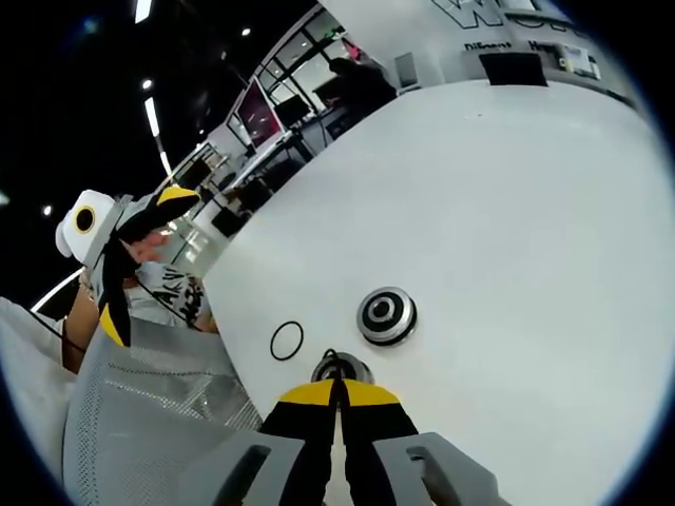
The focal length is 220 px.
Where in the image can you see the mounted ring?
(329, 357)

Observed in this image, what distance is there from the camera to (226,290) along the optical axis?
1.201ft

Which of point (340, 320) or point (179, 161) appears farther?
point (179, 161)

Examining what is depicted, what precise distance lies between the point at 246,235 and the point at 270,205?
10.9 cm

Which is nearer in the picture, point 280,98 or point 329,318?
point 329,318

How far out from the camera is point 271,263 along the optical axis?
328 millimetres

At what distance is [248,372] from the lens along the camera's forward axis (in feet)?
0.680

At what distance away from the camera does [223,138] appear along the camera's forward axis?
13.033ft

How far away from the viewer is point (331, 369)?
0.142 m

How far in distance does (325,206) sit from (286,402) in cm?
31.9

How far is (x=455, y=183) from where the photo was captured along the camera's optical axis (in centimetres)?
22.1

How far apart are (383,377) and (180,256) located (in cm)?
516.3

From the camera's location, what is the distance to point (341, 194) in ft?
1.146

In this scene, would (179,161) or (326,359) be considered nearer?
(326,359)

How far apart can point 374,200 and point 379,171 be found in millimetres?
90

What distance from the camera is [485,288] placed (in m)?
0.135

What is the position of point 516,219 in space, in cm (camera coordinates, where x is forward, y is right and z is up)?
(14.9, 15.6, 4.4)

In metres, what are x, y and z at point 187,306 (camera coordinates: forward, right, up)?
(0.600, -0.499, -0.119)
